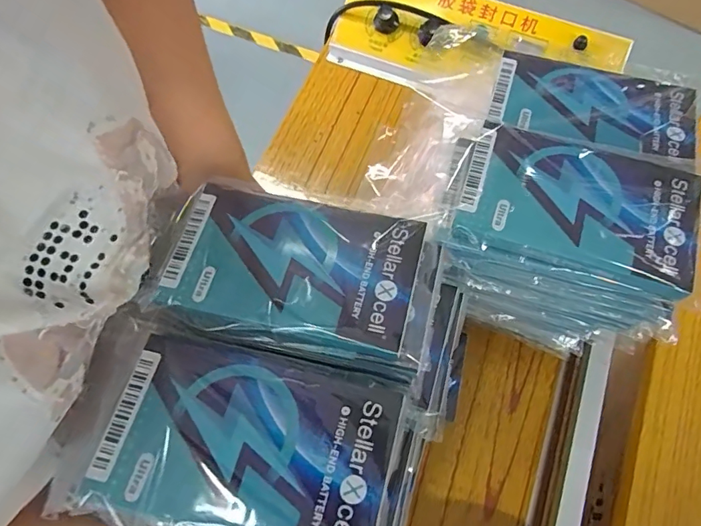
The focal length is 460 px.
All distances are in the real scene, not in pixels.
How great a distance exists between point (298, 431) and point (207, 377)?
53 mm

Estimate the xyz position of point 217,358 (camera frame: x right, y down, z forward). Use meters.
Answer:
(-0.066, 0.048, 0.239)

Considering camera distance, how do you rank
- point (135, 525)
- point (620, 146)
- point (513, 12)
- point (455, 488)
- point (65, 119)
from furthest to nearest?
1. point (513, 12)
2. point (455, 488)
3. point (620, 146)
4. point (135, 525)
5. point (65, 119)

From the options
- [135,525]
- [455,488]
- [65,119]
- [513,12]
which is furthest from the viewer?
[513,12]

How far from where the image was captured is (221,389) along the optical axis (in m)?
0.232

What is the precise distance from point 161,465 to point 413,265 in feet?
0.503

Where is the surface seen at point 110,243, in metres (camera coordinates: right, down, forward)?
(-0.104, -0.008, 0.213)

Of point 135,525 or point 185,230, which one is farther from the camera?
point 185,230

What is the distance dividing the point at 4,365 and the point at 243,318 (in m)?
0.096

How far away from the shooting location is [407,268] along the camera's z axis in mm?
247

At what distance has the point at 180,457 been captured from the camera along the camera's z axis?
22.2cm

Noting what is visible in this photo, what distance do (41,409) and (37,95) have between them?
124 millimetres

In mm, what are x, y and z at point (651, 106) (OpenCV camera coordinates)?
(197, -103, 289)

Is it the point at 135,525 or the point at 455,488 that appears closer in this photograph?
the point at 135,525

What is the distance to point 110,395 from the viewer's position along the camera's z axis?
248 mm

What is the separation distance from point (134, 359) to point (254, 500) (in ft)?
0.326

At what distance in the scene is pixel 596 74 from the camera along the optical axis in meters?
0.302

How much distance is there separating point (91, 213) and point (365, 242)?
0.127 meters

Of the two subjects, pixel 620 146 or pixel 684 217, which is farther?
pixel 620 146

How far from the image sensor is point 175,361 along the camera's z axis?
9.40 inches

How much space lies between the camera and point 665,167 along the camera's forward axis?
0.261m

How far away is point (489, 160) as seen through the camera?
27.3cm

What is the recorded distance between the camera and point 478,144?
0.278 m
